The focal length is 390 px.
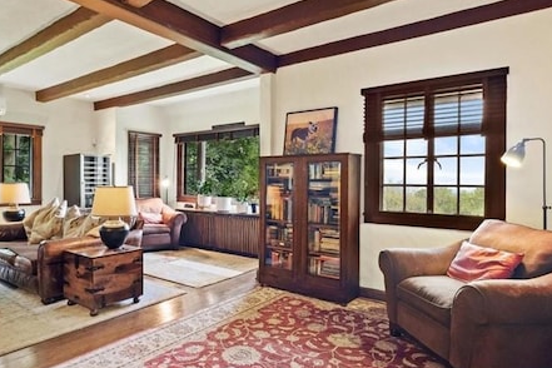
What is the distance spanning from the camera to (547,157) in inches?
127

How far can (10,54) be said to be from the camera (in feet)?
13.4

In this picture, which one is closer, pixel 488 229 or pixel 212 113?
pixel 488 229

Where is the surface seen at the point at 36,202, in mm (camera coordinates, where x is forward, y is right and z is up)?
(6098, -3952, -302)

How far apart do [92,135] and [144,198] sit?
1495 millimetres

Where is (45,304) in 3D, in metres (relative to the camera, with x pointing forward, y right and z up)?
(3.40, -2.12, -1.11)

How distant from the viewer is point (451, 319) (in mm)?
2379

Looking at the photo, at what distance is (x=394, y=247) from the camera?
3.89 metres

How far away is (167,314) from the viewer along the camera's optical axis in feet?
10.9

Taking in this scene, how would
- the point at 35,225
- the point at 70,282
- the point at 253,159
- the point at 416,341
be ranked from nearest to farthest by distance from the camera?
the point at 416,341 → the point at 70,282 → the point at 35,225 → the point at 253,159

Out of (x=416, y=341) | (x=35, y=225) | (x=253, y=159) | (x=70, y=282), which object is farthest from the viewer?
(x=253, y=159)

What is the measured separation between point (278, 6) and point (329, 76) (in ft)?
3.78

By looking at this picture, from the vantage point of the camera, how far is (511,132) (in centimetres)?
337

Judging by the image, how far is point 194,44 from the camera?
3.53 metres

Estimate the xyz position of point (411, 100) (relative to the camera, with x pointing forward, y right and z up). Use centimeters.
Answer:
(382, 126, 78)

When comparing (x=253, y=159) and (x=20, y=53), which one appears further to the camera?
(x=253, y=159)

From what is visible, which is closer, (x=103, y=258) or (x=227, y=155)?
(x=103, y=258)

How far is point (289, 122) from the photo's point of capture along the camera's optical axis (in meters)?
4.51

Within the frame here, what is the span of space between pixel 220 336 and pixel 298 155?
197cm

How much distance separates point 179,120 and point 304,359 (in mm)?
5684

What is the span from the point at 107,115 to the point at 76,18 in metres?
3.69

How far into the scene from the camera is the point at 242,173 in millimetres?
6545

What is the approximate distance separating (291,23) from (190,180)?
14.7 ft
